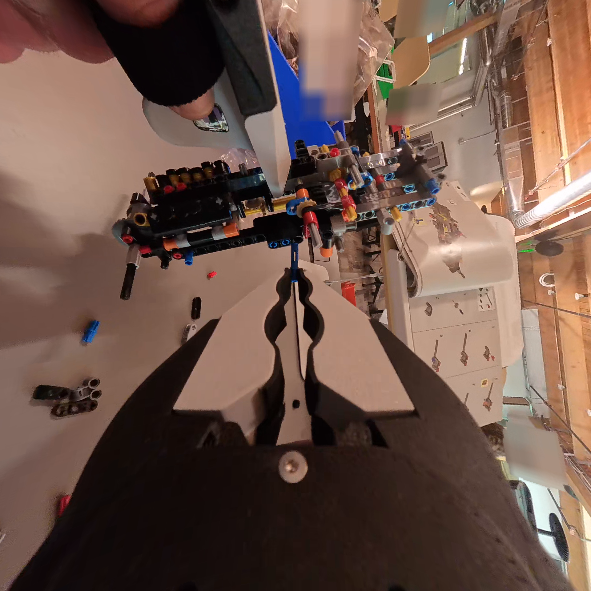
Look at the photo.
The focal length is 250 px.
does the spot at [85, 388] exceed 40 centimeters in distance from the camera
Nope.
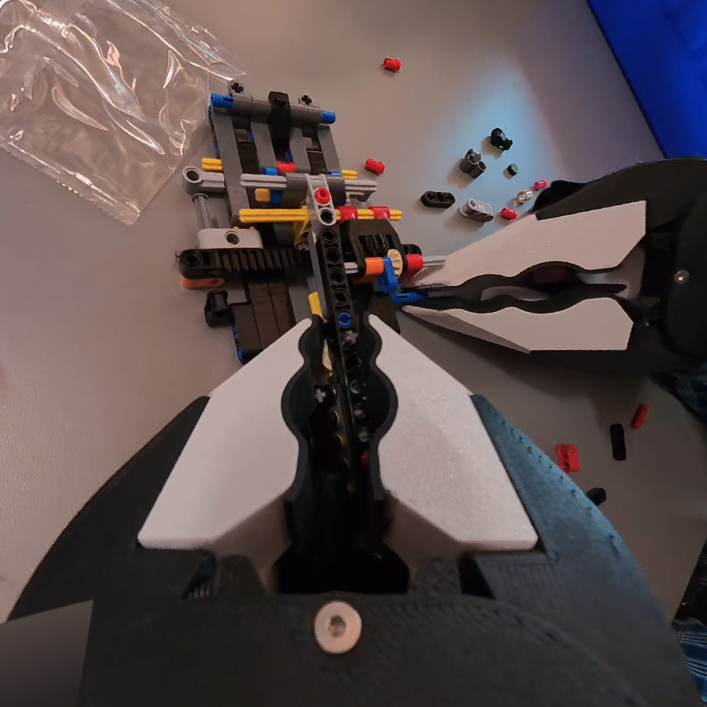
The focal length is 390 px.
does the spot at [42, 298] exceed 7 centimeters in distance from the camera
Yep.
